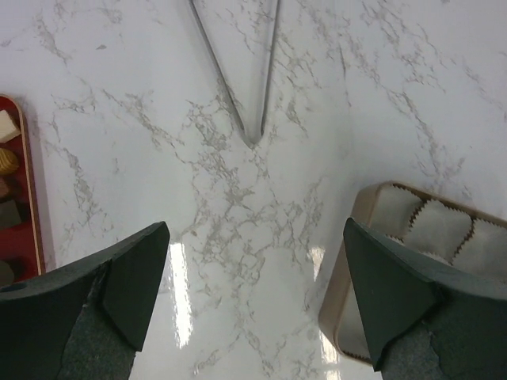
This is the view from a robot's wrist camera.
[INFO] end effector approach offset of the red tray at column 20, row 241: 9.4cm.
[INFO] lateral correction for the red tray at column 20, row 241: Left.
